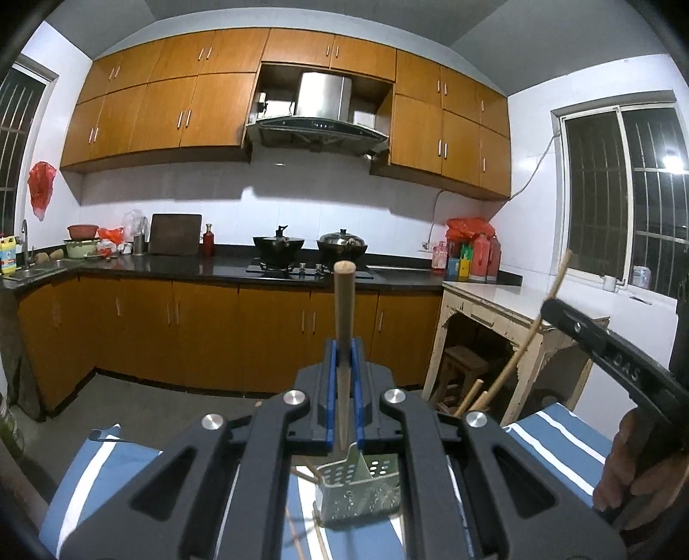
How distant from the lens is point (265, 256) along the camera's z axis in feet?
5.08

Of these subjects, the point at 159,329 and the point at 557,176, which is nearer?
the point at 159,329

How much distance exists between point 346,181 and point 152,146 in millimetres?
1421

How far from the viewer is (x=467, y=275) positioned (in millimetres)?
1956

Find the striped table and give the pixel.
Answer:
(112,456)

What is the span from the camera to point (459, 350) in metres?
1.40

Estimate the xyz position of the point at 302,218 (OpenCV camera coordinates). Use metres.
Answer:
(-0.298, -0.451, 1.855)

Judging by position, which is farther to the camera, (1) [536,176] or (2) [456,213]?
(2) [456,213]

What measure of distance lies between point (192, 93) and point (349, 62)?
3.485ft

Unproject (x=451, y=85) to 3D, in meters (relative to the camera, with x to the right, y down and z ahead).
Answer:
(0.835, -1.523, 1.514)

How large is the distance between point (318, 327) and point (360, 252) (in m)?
0.53

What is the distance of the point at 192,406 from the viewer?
4.058ft

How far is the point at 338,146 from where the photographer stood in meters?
1.66

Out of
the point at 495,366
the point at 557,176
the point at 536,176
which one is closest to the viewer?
the point at 495,366

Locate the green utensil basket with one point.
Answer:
[357,495]

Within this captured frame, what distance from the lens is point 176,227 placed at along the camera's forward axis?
1611 millimetres

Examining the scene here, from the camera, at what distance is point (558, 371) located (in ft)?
4.61

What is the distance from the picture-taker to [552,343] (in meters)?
0.80

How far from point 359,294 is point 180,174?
1.58 meters
